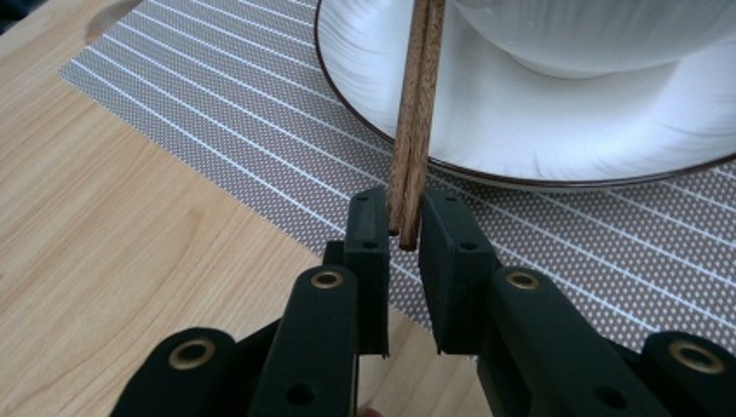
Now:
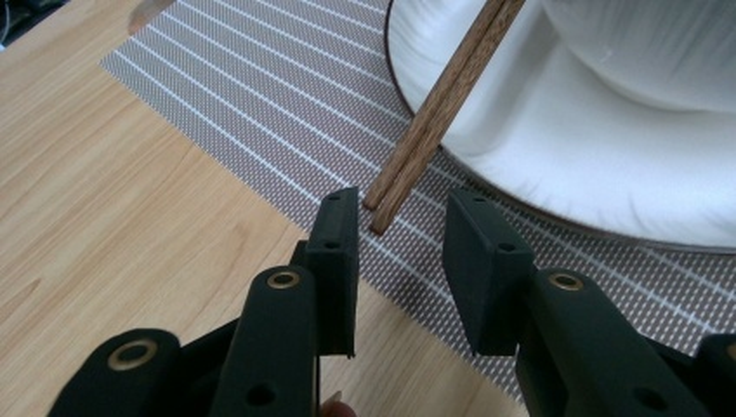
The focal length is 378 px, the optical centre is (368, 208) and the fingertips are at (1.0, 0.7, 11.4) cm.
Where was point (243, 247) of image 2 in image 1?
[197, 229]
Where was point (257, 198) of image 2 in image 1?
[209, 185]
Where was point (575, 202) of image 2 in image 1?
[489, 160]
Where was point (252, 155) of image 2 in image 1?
[204, 146]
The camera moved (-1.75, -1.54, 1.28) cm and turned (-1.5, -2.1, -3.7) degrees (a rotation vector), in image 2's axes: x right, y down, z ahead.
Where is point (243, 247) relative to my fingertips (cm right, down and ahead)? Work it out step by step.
Match in image 1: (197, 229)
Lens distortion: small
With the camera's turn undone = (197, 229) rotated by (1.5, 2.1, 3.7) degrees = (213, 208)
Shift in y = 208 - 247 = -39 px
Pixels from centre = 208 - 208 = 0 px
Depth = (focal length · move down - pixels from centre · move ahead) / shift = (378 · (-1.54) - 0 · 1.28) / (-39) = (-582.12 - 0) / (-39) = -582.12 / (-39) = 14.9 cm
Right of the camera = (x - centre x) · depth / focal length = (243 - 368) · 14.9 / 378 = -4.9 cm
Down from the camera = (y - centre y) · depth / focal length = (247 - 208) · 14.9 / 378 = 1.5 cm
From the fingertips = (right, down, depth) - fingertips = (-4.9, 1.5, 14.9) - (1.0, 0.7, 11.4) = (-5.9, 0.8, 3.5) cm
Between the fingers? no
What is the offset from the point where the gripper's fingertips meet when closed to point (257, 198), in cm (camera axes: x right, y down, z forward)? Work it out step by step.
Match in image 1: (209, 185)
Lens distortion: small
With the camera's turn undone = (209, 185) rotated by (1.5, 2.1, 3.7) degrees = (227, 166)
Shift in y = 166 - 198 = -32 px
Pixels from centre = 166 - 208 = -42 px
Depth = (focal length · move down - pixels from centre · move ahead) / shift = (378 · (-1.54) - (-42) · 1.28) / (-32) = (-582.12 - (-53.76)) / (-32) = -528.36 / (-32) = 16.5 cm
Right of the camera = (x - centre x) · depth / focal length = (257 - 368) · 16.5 / 378 = -4.8 cm
Down from the camera = (y - centre y) · depth / focal length = (198 - 208) · 16.5 / 378 = -0.4 cm
From the fingertips = (right, down, depth) - fingertips = (-4.8, -0.4, 16.5) - (1.0, 0.7, 11.4) = (-5.8, -1.1, 5.1) cm
Between the fingers? no
